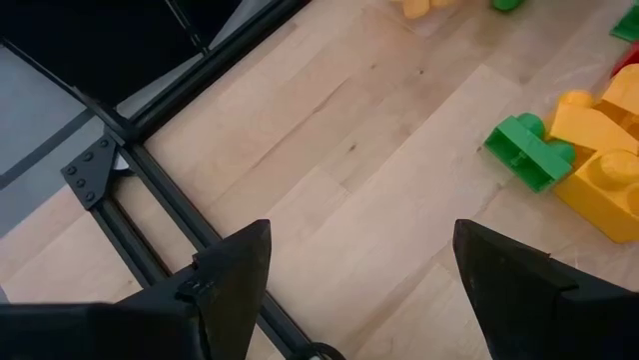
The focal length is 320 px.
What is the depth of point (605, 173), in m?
0.231
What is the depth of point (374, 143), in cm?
31.7
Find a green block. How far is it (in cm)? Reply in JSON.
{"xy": [540, 161], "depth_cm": 25.9}
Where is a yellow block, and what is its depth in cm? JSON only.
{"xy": [597, 190], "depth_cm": 24.1}
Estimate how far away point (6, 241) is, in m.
0.334
